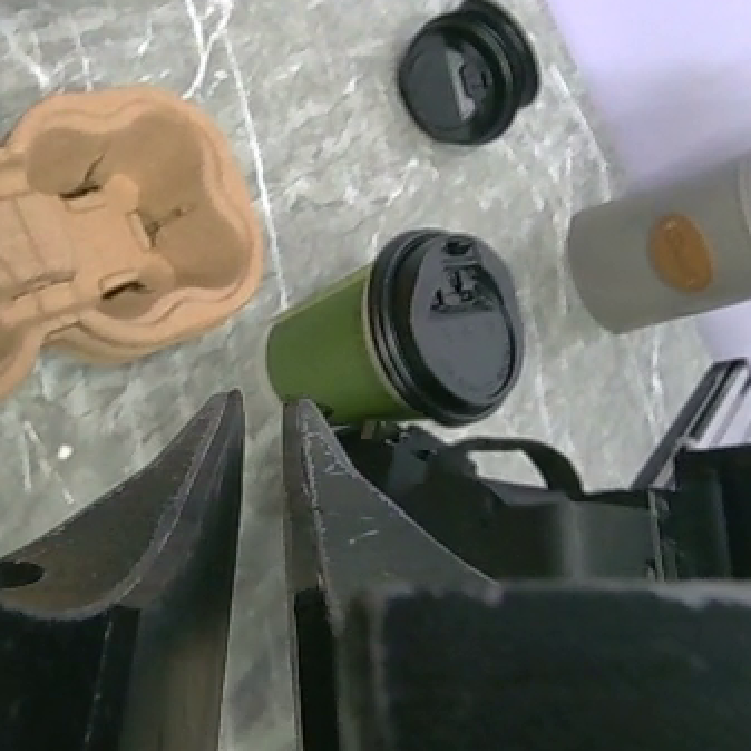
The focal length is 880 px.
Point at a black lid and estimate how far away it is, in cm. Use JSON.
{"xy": [469, 72], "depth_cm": 61.6}
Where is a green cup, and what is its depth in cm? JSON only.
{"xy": [415, 337], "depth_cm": 36.0}
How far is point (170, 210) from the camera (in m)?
0.389
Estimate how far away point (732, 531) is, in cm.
26.0
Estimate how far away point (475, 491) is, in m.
0.248
